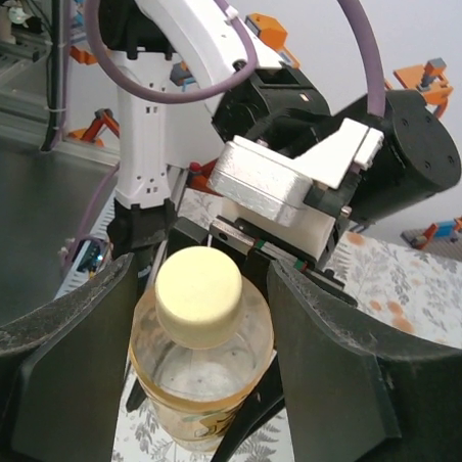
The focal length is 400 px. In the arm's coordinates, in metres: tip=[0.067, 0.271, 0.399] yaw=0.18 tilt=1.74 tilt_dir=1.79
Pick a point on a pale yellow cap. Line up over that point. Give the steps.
Pale yellow cap: at (198, 287)
Where the gripper would land: (201, 266)
Gap right in the picture ≈ -0.003 m
Gap up in the picture ≈ -0.015 m
Picture right, in the arm's axes = (cos(yaw), sin(yaw)) = (cos(0.18), sin(0.18)) = (0.984, 0.179)
Picture up, in the arm's axes = (-sin(yaw), cos(yaw)) = (-0.179, 0.984)
Move = gap right × picture right + gap up × picture up = -0.003 × (0.984, 0.179) + (-0.015) × (-0.179, 0.984) = (0.000, -0.015) m
New position = tip + move = (0.067, 0.271) + (0.000, -0.015) = (0.067, 0.256) m
Distance to move = √(0.000² + (-0.015)²) = 0.015 m
Lined up before the move (within 0.02 m)? 0.015 < 0.02, so yes
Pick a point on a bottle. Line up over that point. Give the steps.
Bottle: at (200, 343)
Where the gripper would land: (201, 266)
Gap right in the picture ≈ 0.002 m
Gap up in the picture ≈ -0.026 m
Picture right, in the arm's axes = (cos(yaw), sin(yaw)) = (cos(0.18), sin(0.18)) = (0.984, 0.179)
Picture up, in the arm's axes = (-sin(yaw), cos(yaw)) = (-0.179, 0.984)
Move = gap right × picture right + gap up × picture up = 0.002 × (0.984, 0.179) + (-0.026) × (-0.179, 0.984) = (0.007, -0.025) m
New position = tip + move = (0.067, 0.271) + (0.007, -0.025) = (0.074, 0.246) m
Distance to move = √(0.007² + (-0.025)²) = 0.026 m
Lined up before the move (within 0.02 m)? 0.026 ≥ 0.02, so no
